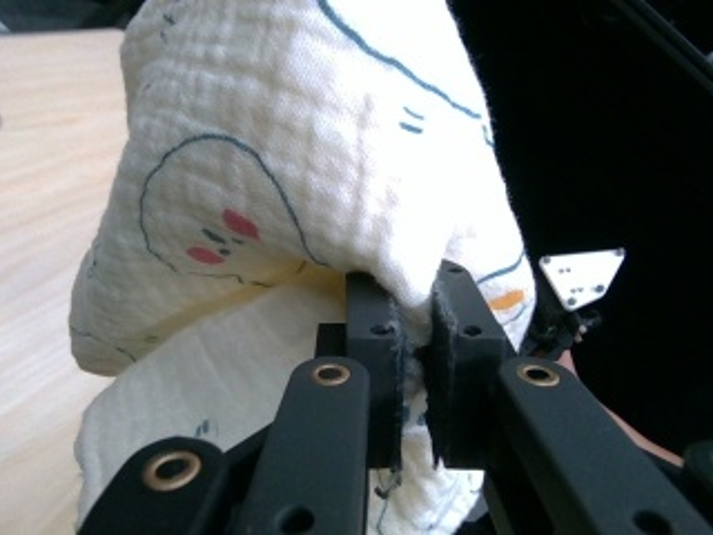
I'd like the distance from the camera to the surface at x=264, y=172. Approx. 111 mm
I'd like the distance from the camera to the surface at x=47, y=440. Approx. 291 mm
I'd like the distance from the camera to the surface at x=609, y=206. Approx. 1140 mm
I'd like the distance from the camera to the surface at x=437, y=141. Approx. 113 mm
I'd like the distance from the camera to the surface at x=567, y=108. Approx. 1100 mm
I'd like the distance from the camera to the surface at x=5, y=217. Approx. 362 mm
